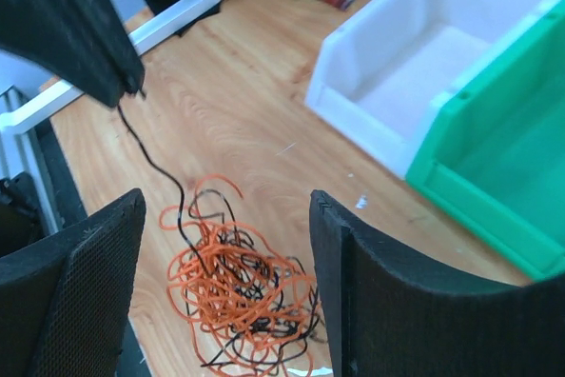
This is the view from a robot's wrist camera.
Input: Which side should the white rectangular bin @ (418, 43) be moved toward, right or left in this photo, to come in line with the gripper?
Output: Left
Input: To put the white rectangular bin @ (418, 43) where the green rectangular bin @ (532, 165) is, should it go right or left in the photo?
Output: Right
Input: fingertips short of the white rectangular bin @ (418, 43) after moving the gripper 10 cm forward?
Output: Yep
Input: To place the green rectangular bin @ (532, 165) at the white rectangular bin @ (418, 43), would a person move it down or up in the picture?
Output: Up
